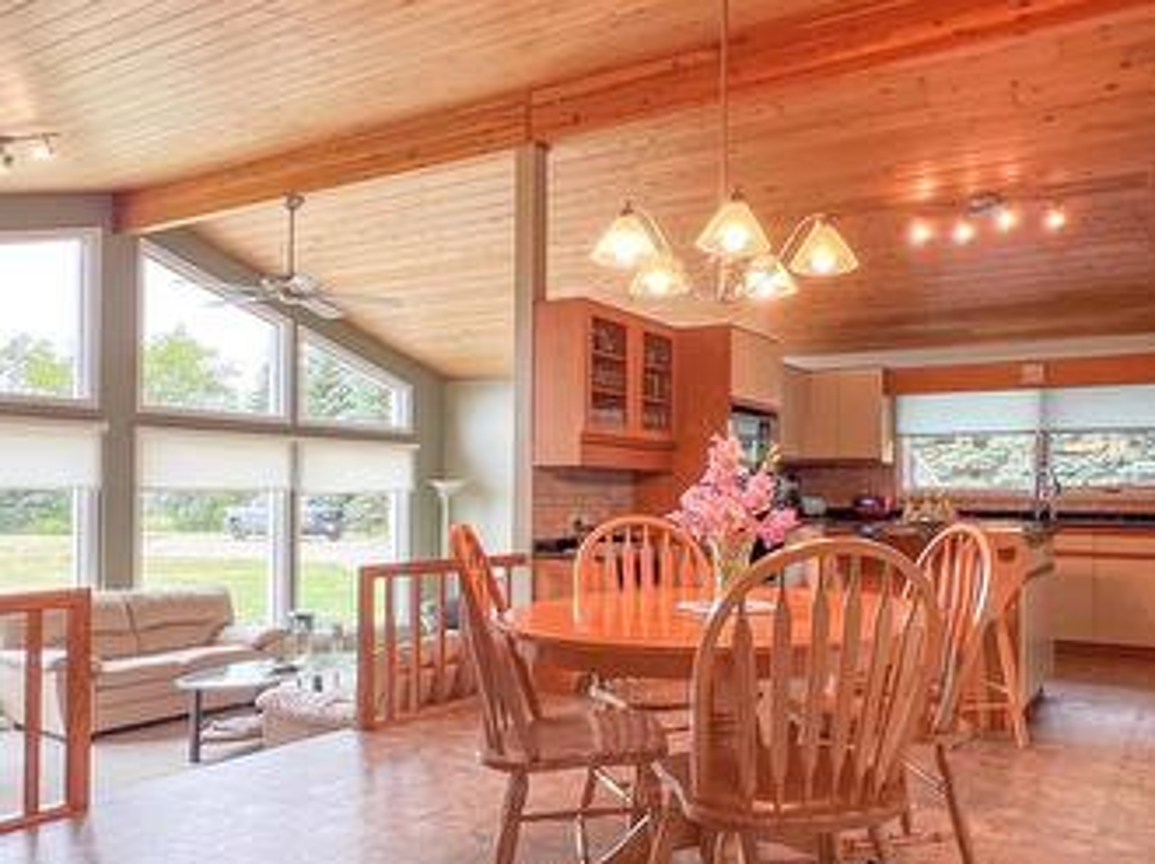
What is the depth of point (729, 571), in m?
2.426
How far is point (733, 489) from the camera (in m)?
2.361
